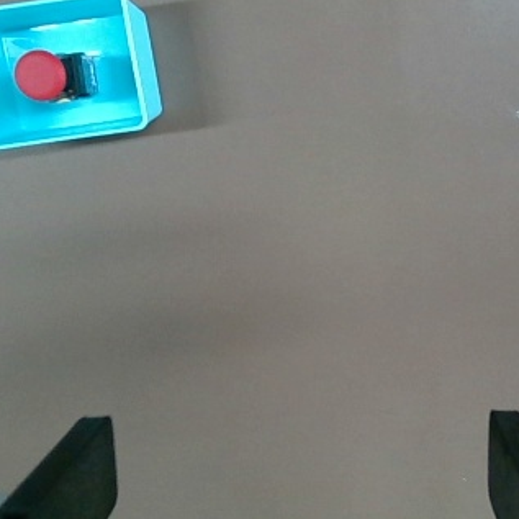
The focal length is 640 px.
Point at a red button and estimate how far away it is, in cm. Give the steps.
Location: (40, 74)
Endpoints: (15, 75), (66, 75)
Apparent size = 66 − 15 = 51 px
Real size ≈ 3.9 cm
Depth = focal length × real size / apparent size = 640 × 3.9 / 51 = 48.9 cm
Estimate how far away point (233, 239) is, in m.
0.586
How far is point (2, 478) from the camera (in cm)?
62.3
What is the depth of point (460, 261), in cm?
59.1
